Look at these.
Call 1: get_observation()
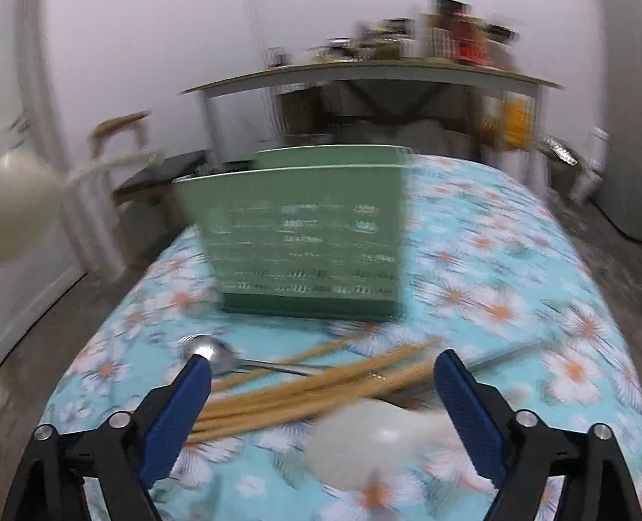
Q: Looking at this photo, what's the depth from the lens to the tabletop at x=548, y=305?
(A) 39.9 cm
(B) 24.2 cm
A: B
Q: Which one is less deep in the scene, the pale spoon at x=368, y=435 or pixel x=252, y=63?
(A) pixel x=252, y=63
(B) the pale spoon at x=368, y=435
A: B
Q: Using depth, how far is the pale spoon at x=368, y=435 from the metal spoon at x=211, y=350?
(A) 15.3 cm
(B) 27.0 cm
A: A
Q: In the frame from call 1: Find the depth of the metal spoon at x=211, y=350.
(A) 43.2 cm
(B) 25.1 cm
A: B
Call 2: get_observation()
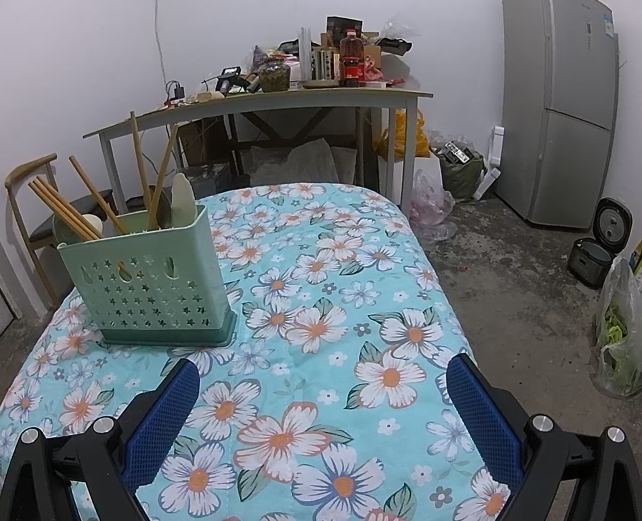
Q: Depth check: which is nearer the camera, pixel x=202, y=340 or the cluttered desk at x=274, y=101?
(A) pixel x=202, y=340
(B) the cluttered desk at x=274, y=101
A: A
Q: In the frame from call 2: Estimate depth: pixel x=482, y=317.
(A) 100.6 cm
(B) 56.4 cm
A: A
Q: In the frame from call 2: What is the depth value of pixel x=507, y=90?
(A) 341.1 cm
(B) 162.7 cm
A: B
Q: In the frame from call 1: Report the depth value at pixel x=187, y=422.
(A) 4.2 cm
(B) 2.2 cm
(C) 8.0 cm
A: C
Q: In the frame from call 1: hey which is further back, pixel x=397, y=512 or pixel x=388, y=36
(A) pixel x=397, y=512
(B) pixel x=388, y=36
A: B
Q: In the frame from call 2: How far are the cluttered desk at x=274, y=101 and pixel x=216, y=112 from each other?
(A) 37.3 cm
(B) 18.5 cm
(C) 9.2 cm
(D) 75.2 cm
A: B
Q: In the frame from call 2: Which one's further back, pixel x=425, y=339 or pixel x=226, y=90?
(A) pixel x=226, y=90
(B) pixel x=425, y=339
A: A
